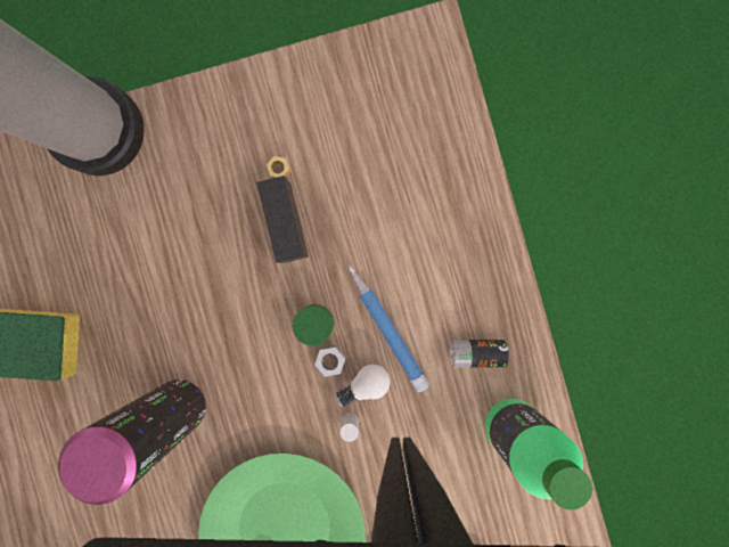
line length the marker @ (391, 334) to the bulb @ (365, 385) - 5.3 cm
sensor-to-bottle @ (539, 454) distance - 32.0 cm
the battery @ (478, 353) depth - 39.0 cm
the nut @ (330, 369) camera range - 40.7 cm
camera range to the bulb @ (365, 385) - 38.7 cm
